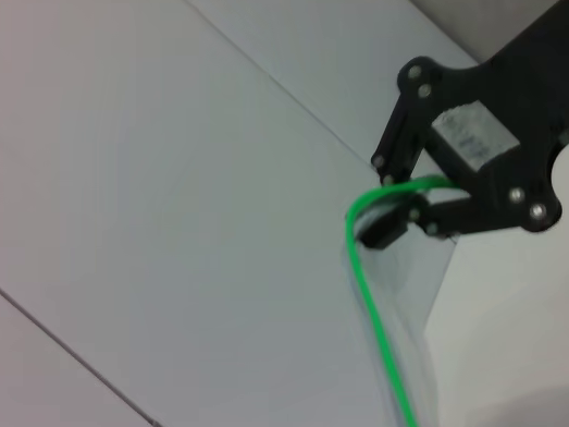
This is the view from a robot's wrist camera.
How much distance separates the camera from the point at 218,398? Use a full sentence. The estimated depth of the point at 218,398 from the camera is 21.8in.
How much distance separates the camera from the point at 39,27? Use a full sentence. The estimated depth of the point at 39,27 from the camera is 24.4in.
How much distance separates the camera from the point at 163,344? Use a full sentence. The estimated depth of the point at 163,344 from the camera is 21.6in.
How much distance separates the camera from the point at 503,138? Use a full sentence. The estimated depth of the point at 503,138 from the camera is 11.2in.
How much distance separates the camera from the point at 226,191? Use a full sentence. The estimated depth of the point at 226,191 from the camera is 25.8in.
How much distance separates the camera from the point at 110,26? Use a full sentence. The estimated depth of the point at 110,26 from the camera is 26.3in.
